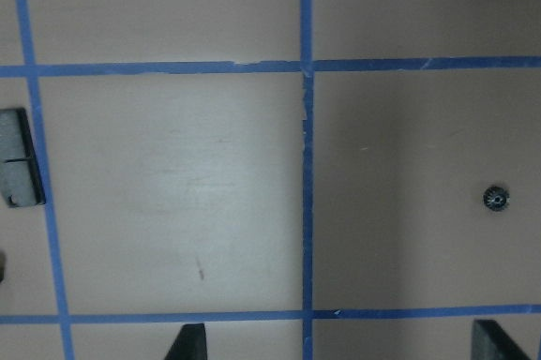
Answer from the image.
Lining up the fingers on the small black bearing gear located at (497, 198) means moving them 16.0 cm right and 1.2 cm up.
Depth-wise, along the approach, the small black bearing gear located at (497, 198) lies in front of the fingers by 22.7 cm.
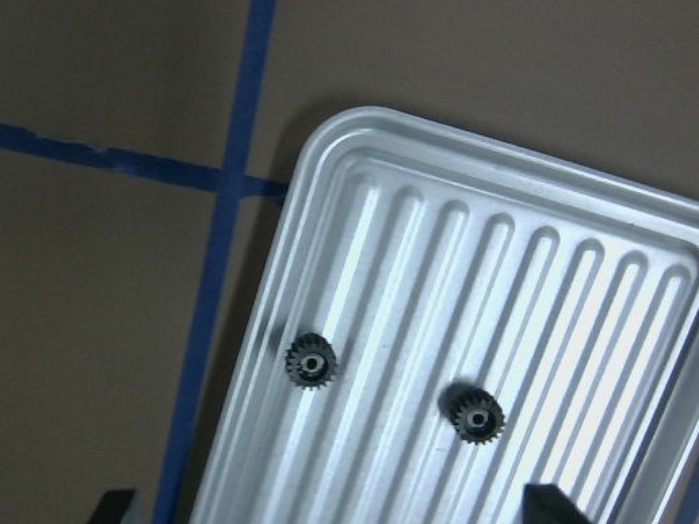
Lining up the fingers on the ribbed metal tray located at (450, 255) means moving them 5.9 cm right and 5.7 cm up.
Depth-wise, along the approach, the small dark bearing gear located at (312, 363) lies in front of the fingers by 10.6 cm.
